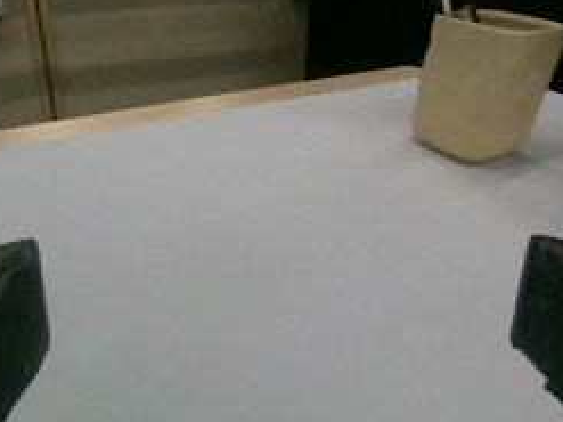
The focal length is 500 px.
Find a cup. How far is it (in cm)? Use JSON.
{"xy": [486, 85], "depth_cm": 37.9}
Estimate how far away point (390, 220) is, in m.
0.34
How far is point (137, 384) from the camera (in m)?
0.21
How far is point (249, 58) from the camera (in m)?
1.80
